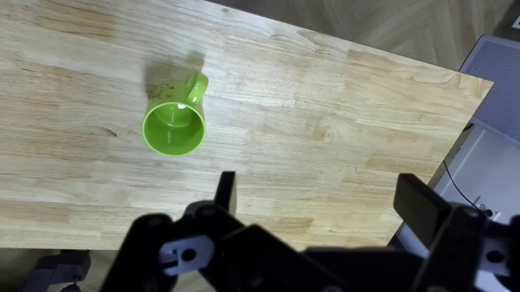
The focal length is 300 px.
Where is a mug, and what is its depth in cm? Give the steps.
Position in the image: (174, 124)
Edges: (172, 156), (176, 81)
Span in pixels = sqrt((176 - 172)^2 + (156 - 81)^2) = 75 px
Actual span ≈ 11.7 cm
Distance = focal length * actual span / span in pixels = 300 * 11.7 / 75 = 46.8 cm
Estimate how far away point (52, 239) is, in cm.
58.5
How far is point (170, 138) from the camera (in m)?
0.470
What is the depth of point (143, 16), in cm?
42.0
